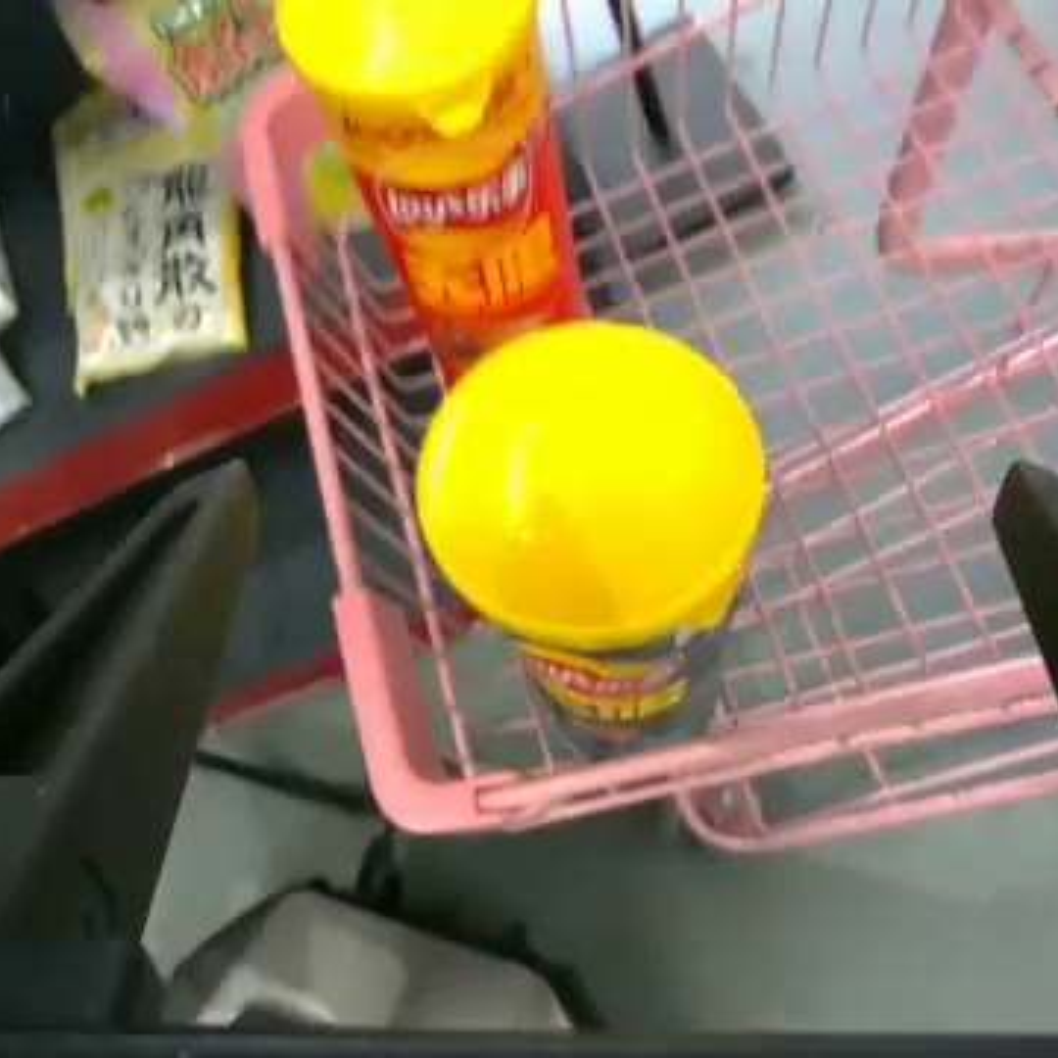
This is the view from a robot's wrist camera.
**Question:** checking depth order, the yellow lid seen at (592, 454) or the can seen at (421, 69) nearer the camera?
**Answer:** The yellow lid is closer to the camera.

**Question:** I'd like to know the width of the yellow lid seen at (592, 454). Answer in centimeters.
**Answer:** About 6.7 centimeters, judging by the image.

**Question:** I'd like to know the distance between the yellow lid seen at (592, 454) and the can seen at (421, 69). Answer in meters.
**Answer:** About 0.125 meters, straight-line.

